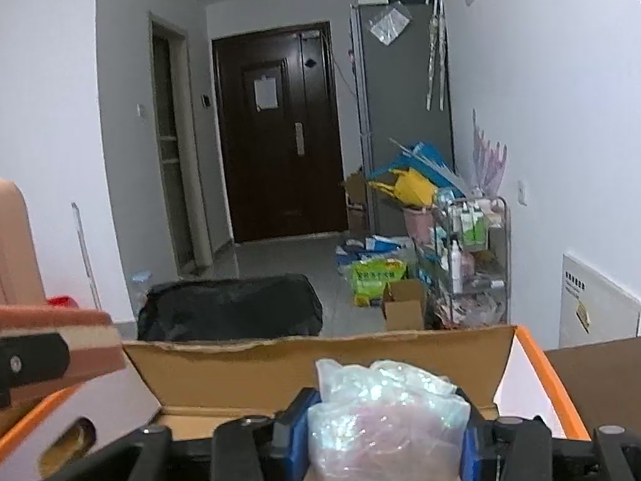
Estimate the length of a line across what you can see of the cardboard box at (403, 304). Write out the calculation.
Actual span ≈ 18.2 cm
Edges: (382, 305), (425, 303)
Apparent span = sqrt((425 - 382)^2 + (305 - 303)^2) = 43 px
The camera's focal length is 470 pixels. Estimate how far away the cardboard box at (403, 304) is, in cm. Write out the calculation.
Depth = focal length * actual span / apparent span = 470 * 18.2 / 43 = 198.9 cm
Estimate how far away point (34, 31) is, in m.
1.863
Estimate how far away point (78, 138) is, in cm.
212.5
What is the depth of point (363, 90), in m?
2.619
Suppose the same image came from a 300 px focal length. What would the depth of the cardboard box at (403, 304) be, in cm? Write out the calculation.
Depth = focal length * actual span / apparent span = 300 * 18.2 / 43 = 127.0 cm
